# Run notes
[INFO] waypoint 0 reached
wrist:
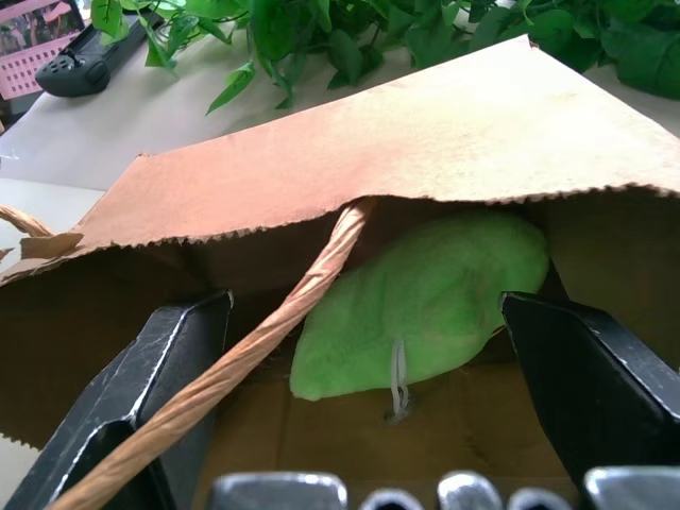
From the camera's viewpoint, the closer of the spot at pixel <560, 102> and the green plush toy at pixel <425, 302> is the spot at pixel <560, 102>.
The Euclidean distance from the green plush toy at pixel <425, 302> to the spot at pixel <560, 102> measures 6.7 cm.
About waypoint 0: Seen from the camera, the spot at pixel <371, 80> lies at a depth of 33.7 cm.
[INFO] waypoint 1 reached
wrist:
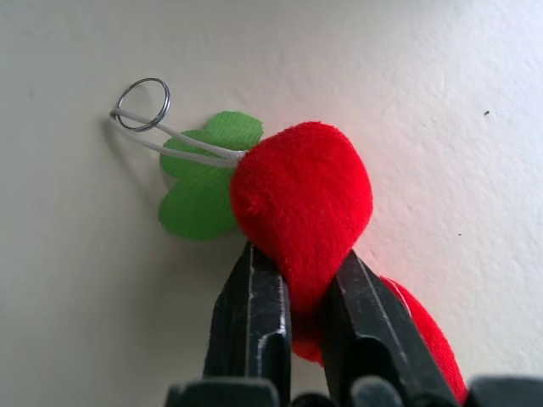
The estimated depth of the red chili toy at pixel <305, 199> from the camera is 7.1 cm.
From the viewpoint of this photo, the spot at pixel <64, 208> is 11.5 cm away.
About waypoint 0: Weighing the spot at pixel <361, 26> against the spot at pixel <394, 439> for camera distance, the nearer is the spot at pixel <394, 439>.
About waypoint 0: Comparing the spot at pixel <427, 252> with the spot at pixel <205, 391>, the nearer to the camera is the spot at pixel <205, 391>.
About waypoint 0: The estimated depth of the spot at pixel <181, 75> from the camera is 47.7 cm.
